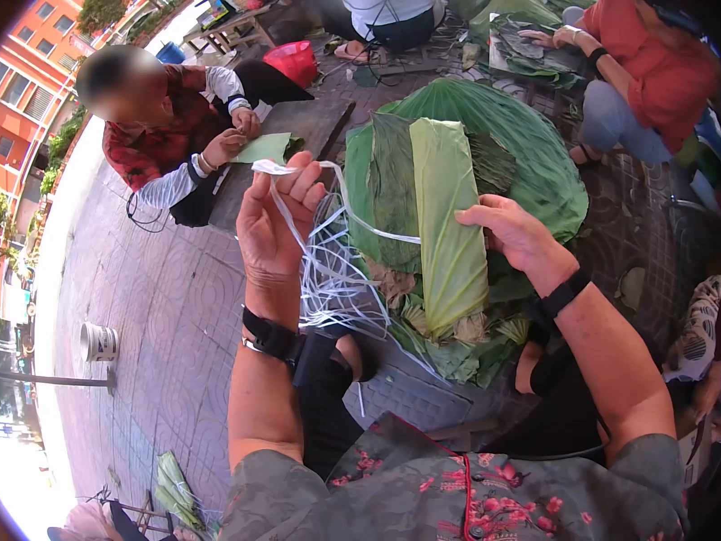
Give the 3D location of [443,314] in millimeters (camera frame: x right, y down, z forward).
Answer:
(105, 56, 340)

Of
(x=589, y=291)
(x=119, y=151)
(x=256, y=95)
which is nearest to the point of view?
(x=589, y=291)

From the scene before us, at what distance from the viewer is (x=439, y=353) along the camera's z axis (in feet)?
2.46

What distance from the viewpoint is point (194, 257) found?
1160mm

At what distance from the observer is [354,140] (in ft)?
1.63

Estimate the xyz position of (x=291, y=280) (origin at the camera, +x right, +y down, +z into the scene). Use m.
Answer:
(-0.079, 0.012, 0.314)

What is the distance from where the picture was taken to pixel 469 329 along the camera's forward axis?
1.047 feet

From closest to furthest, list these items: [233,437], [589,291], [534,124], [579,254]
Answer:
1. [589,291]
2. [233,437]
3. [534,124]
4. [579,254]

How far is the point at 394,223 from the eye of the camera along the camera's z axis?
44.2 centimetres

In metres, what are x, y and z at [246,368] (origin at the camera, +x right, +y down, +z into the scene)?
(-0.128, 0.110, 0.279)

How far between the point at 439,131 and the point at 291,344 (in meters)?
0.34

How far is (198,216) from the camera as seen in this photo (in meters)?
0.70

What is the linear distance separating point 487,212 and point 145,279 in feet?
5.80

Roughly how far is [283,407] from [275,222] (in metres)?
0.21

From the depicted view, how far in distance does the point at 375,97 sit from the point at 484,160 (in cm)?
87.7

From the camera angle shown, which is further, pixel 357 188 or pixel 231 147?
pixel 231 147

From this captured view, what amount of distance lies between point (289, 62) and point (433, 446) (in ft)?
5.03

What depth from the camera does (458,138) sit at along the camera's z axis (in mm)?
340

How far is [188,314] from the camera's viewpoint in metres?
1.10

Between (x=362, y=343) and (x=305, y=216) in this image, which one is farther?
(x=362, y=343)

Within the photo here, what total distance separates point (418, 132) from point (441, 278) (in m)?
0.22

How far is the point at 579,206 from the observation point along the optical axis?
341 mm
